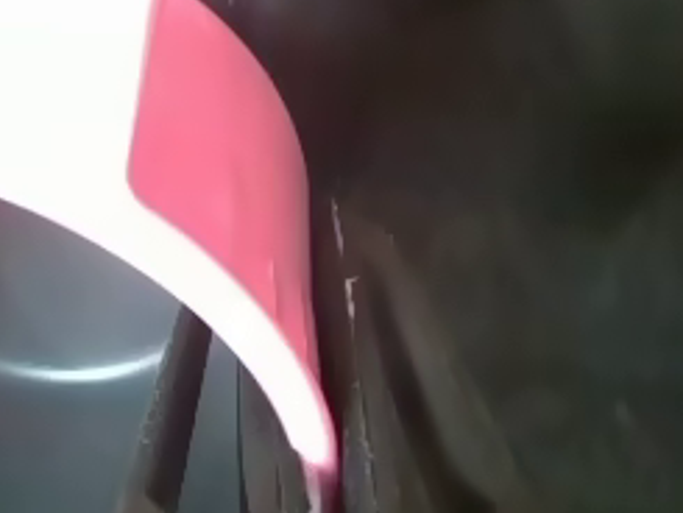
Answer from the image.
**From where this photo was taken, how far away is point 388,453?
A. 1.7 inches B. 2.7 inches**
B.

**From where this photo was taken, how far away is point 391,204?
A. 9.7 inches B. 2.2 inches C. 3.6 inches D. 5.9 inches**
D.

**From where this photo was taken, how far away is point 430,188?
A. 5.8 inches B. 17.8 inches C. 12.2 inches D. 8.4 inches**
A.

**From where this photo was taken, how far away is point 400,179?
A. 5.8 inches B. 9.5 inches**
A.

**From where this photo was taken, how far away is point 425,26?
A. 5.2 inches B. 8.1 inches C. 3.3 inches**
A.

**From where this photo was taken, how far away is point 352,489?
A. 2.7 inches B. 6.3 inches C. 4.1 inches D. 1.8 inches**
A.

